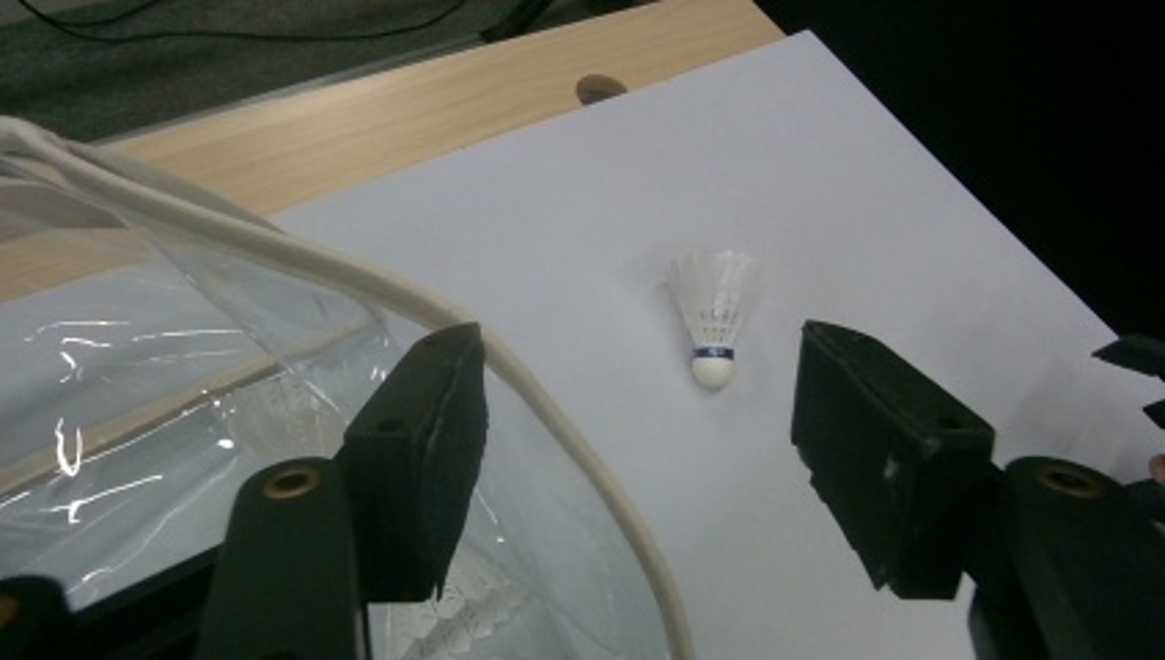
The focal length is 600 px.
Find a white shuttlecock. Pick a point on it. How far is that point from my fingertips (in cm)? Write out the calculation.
Where the fingertips would meet: pixel (634, 369), depth ~ 11.4 cm
White shuttlecock: pixel (713, 279), depth ~ 36.3 cm
Ahead = object depth - fingertip depth = 36.3 - 11.4 = 24.9 cm
Right of the fingertips ~ 6.9 cm
Down from the fingertips ~ -3.9 cm
Straight-line distance = sqrt(ahead**2 + right**2 + down**2) = sqrt(24.9**2 + 6.9**2 + (-3.9)**2) = 26.1 cm
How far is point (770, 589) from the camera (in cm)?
33.6
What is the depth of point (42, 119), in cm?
104.7
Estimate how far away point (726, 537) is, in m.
0.342
